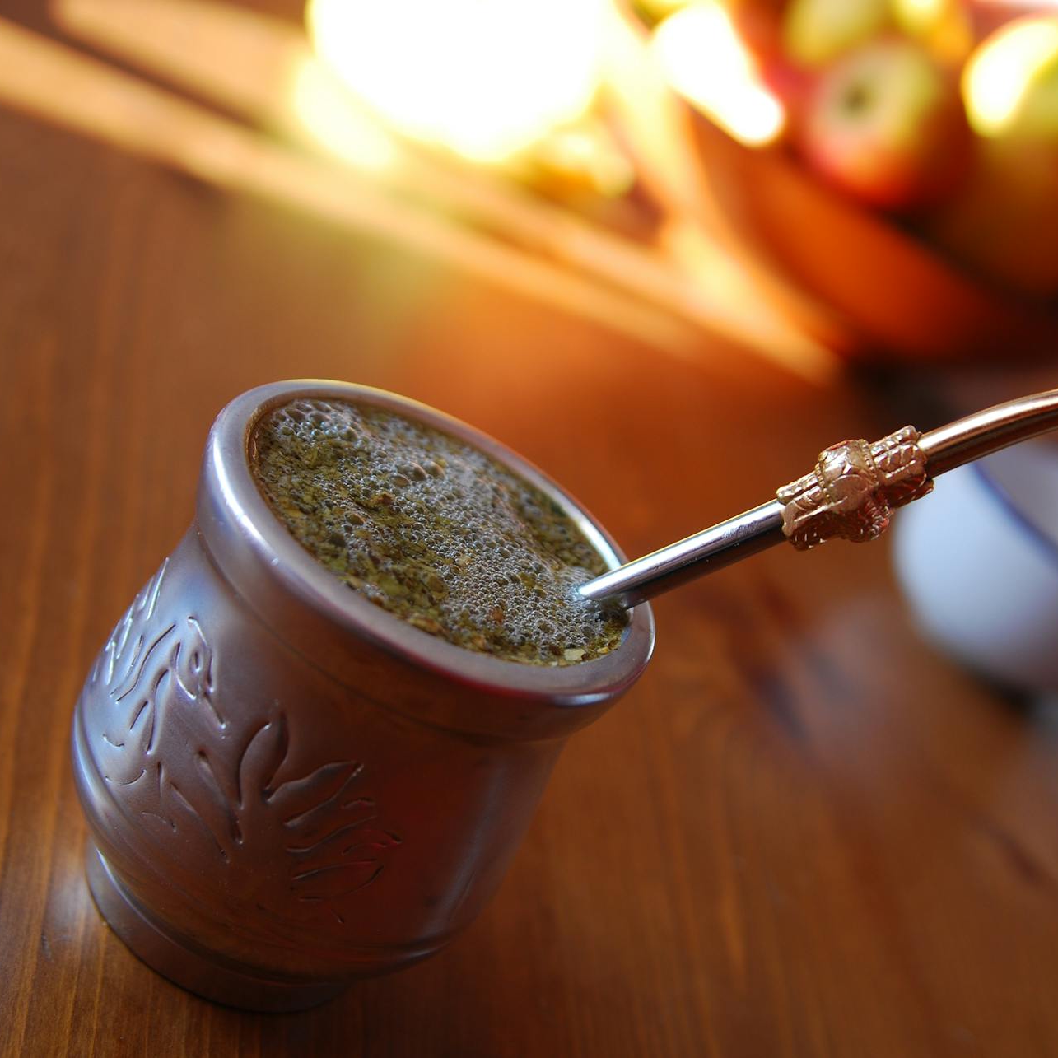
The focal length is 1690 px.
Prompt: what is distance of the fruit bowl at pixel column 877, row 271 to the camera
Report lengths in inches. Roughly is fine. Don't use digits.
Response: twenty-five inches

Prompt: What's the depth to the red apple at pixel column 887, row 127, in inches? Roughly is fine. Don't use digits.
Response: twenty-four inches

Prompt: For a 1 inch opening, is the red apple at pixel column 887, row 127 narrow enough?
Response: no

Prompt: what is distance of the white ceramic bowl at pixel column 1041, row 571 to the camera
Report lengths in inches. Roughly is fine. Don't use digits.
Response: twenty inches

